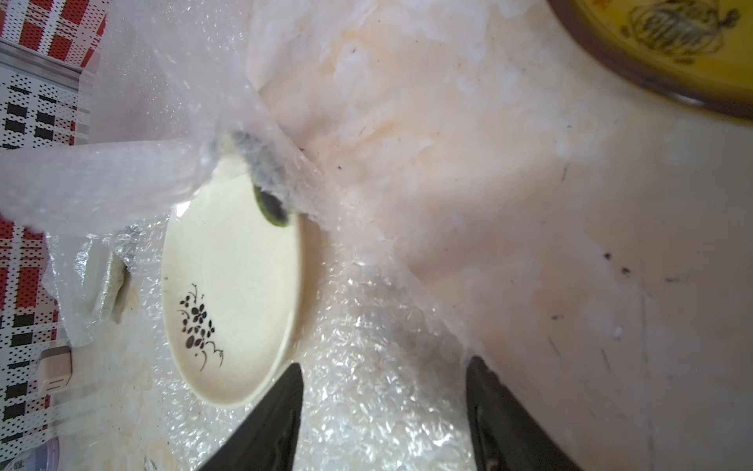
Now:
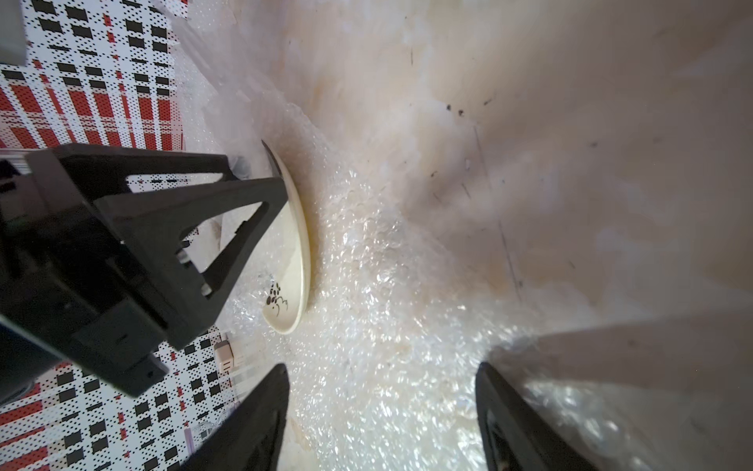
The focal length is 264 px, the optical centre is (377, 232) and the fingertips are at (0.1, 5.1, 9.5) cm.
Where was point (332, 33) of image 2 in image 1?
[435, 80]
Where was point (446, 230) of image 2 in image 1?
[554, 390]
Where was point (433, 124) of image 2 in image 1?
[575, 261]
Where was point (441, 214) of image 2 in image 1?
[553, 368]
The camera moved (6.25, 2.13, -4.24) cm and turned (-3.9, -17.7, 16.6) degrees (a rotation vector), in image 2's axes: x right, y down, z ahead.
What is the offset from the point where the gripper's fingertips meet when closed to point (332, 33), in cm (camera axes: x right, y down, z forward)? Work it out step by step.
In image 1: (435, 80)
Lens distortion: small
Without the rotation = (435, 80) rotated by (3.9, 17.7, -16.6) degrees = (475, 14)
Parallax in x = 475 - 332 = 143 px
Pixels from centre = 475 - 377 = 98 px
Depth = (focal length * move right - pixels from centre * move ahead) / parallax = (264 * 6.25 - 98 * (-4.24)) / 143 = (1650 - (-415.52)) / 143 = 2065.52 / 143 = 14.4 cm
Right of the camera: about -2.5 cm
Down from the camera: about -10.1 cm
Offset = (right, down, depth) - fingertips = (-2.5, -10.1, 14.4) - (0.1, 5.1, 9.5) = (-2.6, -15.2, 4.9) cm
Between the fingers? no
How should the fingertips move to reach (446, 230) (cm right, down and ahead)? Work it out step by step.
In image 1: (554, 390)
Lens distortion: small
Without the rotation = (554, 390) rotated by (3.9, 17.7, -16.6) degrees = (752, 330)
Parallax in x = 752 - 446 = 306 px
Pixels from centre = 752 - 377 = 375 px
Depth = (focal length * move right - pixels from centre * move ahead) / parallax = (264 * 6.25 - 375 * (-4.24)) / 306 = (1650 - (-1590)) / 306 = 3240 / 306 = 10.6 cm
Right of the camera = (x - centre x) * depth / focal length = (446 - 377) * 10.6 / 264 = 2.8 cm
Down from the camera = (y - centre y) * depth / focal length = (230 - 232) * 10.6 / 264 = -0.1 cm
Offset = (right, down, depth) - fingertips = (2.8, -0.1, 10.6) - (0.1, 5.1, 9.5) = (2.7, -5.2, 1.1) cm
Between the fingers? no
